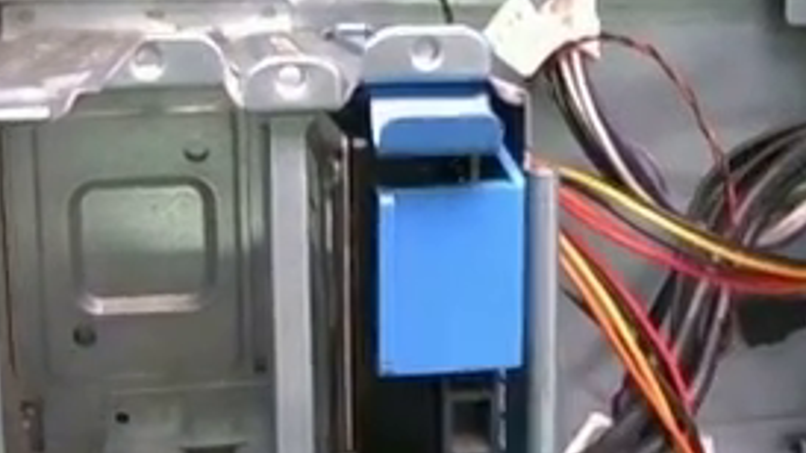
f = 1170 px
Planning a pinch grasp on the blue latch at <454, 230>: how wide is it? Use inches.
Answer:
0.8
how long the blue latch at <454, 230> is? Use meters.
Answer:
0.040
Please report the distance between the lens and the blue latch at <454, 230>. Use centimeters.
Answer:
15.9
